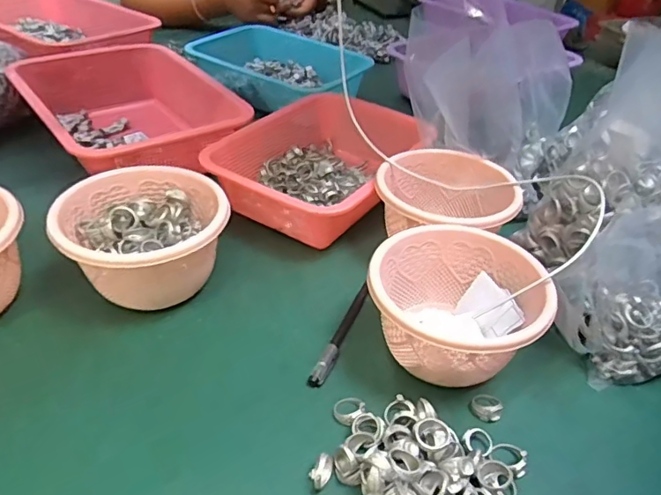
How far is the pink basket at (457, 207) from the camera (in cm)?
55.5
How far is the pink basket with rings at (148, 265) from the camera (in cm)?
49.3
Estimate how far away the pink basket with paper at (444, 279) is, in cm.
44.7
